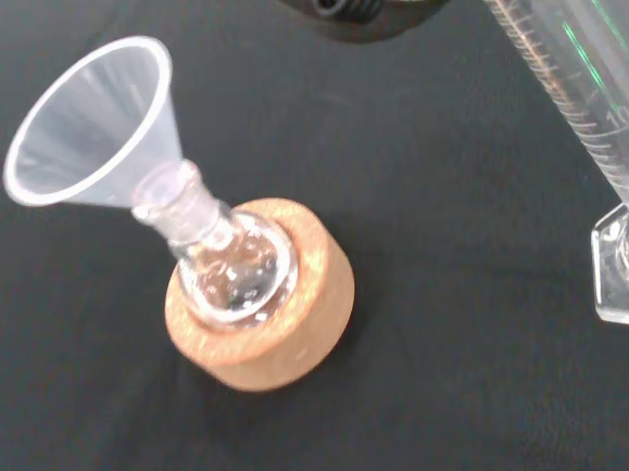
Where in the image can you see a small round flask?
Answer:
<226, 279>
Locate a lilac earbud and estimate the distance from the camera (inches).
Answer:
not in this picture
